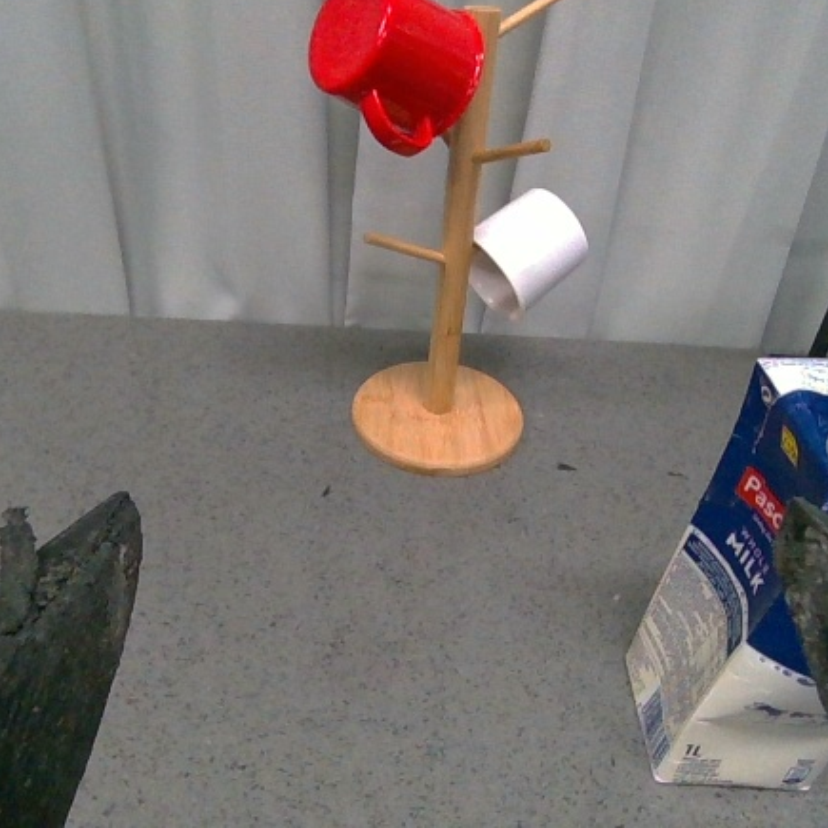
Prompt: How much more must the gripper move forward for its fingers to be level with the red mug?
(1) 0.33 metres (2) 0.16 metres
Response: (1)

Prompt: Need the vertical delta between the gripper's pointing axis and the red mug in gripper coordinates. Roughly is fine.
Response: 0.02 metres up

